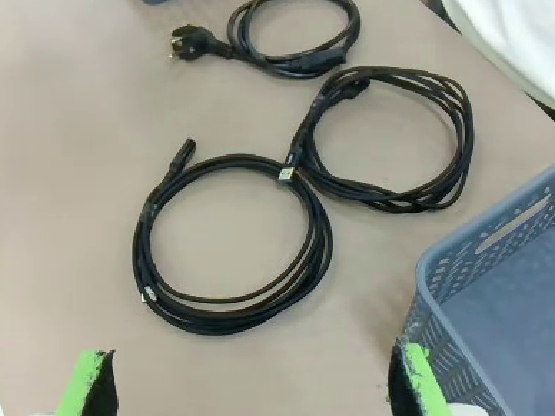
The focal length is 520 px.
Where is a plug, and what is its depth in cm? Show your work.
Location: (190, 40)
Opposite edges: (170, 44), (219, 40)
Size in pixels = √((219 - 170)² + (44 - 40)²) = 49 px
Real size ≈ 5.3 cm
Depth = focal length · real size / size in pixels = 520 · 5.3 / 49 = 56.2 cm
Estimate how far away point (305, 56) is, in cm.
51.1
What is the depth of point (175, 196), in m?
0.468
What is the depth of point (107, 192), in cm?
47.6
